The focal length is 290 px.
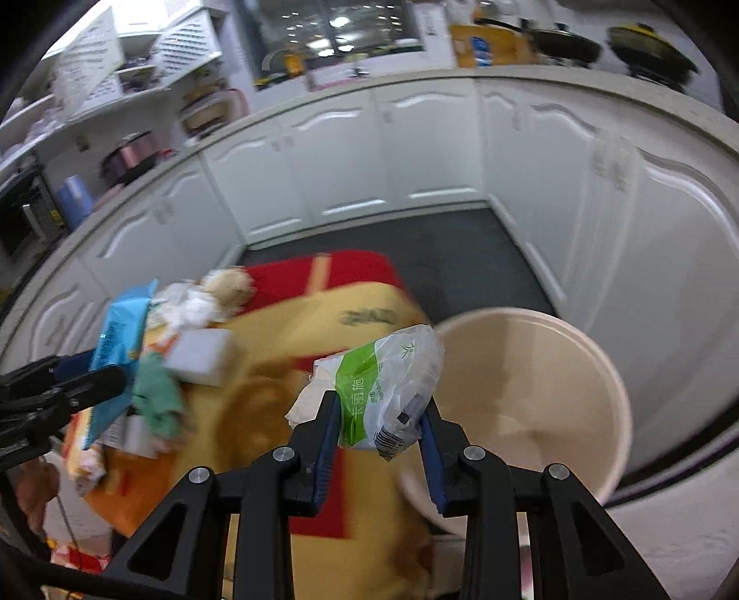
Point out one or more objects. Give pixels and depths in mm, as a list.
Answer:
- cream-coloured bin [554,383]: 329 mm

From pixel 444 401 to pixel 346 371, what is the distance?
0.33 m

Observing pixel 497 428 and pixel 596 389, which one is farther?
pixel 497 428

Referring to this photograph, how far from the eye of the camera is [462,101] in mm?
905

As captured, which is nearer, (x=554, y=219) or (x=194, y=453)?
(x=194, y=453)

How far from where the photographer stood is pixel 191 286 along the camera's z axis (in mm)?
368

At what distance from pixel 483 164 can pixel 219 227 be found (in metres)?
1.36

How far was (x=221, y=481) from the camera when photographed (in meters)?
0.07

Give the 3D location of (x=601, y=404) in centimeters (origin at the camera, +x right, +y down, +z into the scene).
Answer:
(26.5, 8.8, 24.1)

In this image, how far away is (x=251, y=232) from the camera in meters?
1.46

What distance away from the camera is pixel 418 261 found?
113.5 cm

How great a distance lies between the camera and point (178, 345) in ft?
0.90

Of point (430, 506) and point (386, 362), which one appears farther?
point (430, 506)

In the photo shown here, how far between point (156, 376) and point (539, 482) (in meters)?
0.32

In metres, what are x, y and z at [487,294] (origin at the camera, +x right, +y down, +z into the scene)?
(0.405, -0.116, 0.932)

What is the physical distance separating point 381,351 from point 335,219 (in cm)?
142.3

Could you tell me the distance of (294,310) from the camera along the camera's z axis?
0.30 metres

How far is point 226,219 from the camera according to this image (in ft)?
4.38
